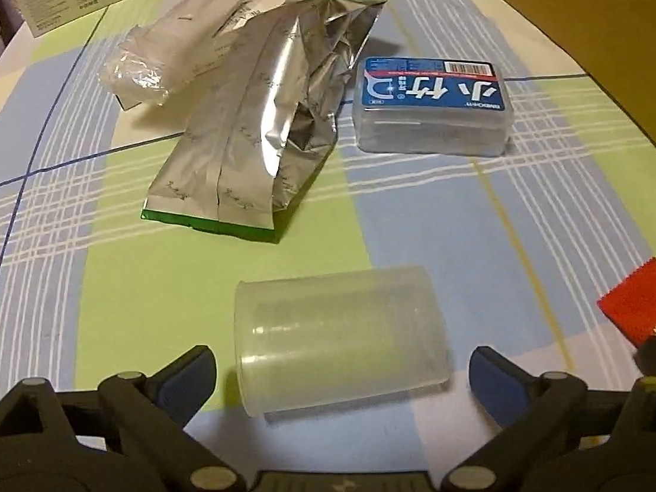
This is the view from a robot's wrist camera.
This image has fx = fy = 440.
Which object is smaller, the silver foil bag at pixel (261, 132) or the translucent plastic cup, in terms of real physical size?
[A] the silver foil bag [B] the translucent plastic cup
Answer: B
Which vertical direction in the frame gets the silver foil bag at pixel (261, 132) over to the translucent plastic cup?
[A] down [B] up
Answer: A
